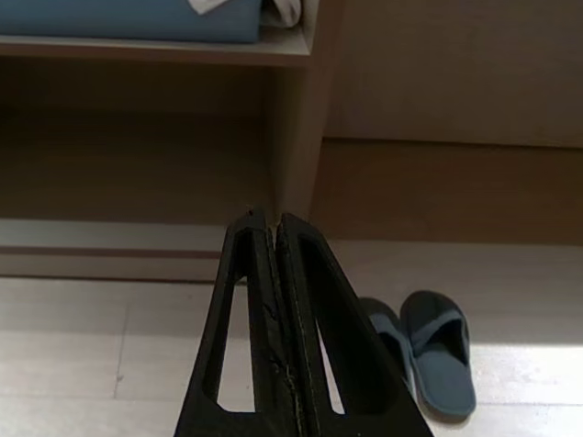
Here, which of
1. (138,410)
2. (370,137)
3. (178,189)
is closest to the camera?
(138,410)

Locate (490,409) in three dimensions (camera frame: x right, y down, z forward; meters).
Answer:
(0.298, 0.290, 0.915)

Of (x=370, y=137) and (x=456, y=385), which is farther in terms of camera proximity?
(x=370, y=137)

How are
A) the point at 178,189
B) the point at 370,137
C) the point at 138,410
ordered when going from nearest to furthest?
1. the point at 138,410
2. the point at 178,189
3. the point at 370,137

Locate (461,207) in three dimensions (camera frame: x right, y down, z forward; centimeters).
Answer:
(36.1, -2.2, 133.0)

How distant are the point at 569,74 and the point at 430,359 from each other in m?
0.870

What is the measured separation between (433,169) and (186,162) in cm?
59.2

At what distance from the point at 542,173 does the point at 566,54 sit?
0.270m

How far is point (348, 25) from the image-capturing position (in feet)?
4.352

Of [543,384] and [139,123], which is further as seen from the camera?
[139,123]

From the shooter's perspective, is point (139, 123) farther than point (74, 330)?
Yes

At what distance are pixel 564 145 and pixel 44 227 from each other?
1.279m

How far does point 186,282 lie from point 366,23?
70.4 cm

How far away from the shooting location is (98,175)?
113.9 cm

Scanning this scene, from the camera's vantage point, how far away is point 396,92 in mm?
1445

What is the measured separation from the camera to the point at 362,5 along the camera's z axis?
1306 mm

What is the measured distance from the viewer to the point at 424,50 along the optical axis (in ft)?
4.566

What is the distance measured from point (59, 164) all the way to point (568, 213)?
1.090m

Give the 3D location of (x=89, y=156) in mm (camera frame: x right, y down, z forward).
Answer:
(-417, -128, 1186)

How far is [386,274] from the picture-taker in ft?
3.696

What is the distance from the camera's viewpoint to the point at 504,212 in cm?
133.1

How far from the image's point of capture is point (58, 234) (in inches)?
38.95

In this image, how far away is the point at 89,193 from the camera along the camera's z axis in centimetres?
108.8
